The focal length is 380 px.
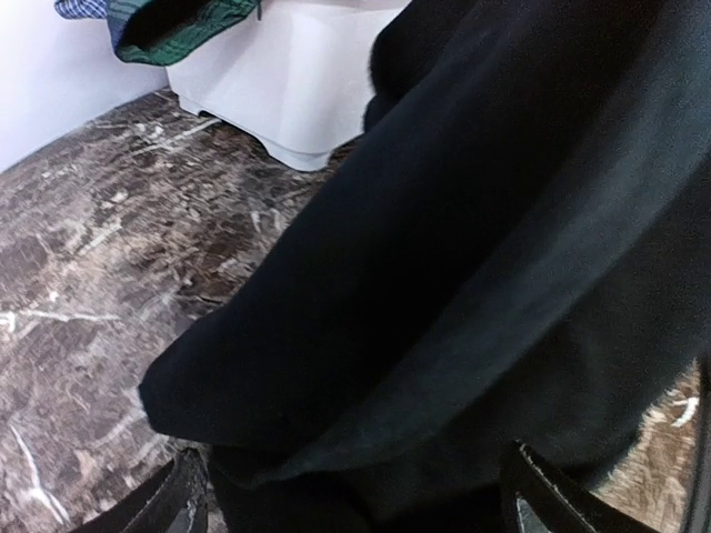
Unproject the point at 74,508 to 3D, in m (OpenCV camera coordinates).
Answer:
(-0.149, 0.132, 0.143)

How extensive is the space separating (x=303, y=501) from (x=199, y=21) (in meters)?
0.27

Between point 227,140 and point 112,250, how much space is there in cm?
16.6

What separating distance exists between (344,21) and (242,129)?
0.17 m

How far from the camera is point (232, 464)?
5.90 inches

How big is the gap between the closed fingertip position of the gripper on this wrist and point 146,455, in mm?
147

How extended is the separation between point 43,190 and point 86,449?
0.843ft

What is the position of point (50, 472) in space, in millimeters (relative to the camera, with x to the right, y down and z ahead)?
(-170, 118, 150)

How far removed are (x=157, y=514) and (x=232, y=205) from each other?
0.872 ft

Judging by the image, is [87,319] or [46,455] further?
[87,319]

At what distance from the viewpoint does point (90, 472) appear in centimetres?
15.8

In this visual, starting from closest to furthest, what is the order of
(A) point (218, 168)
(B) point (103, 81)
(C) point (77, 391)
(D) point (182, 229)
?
(C) point (77, 391), (D) point (182, 229), (A) point (218, 168), (B) point (103, 81)

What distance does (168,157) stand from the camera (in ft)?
1.08

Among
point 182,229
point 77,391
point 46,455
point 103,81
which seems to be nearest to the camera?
point 46,455

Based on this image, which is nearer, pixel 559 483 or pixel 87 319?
pixel 559 483

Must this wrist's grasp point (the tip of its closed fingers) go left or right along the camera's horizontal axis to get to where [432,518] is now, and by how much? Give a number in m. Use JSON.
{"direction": "right", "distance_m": 0.041}

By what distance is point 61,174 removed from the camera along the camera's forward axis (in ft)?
0.98

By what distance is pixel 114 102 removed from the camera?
0.41 metres

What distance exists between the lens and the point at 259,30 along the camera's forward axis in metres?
0.24

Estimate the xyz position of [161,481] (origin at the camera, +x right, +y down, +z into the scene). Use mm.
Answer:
(-42, 49, 71)

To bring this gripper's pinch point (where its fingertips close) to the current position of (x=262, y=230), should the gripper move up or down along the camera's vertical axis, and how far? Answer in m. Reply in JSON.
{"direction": "up", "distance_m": 0.083}

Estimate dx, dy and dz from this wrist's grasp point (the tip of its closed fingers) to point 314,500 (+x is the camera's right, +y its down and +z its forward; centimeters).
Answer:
(-1.8, 5.9, 6.9)

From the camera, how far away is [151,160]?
0.32 metres

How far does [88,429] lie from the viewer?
17.3 centimetres

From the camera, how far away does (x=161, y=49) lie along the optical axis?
0.18m

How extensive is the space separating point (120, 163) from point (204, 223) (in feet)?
0.43

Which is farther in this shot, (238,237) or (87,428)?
(238,237)
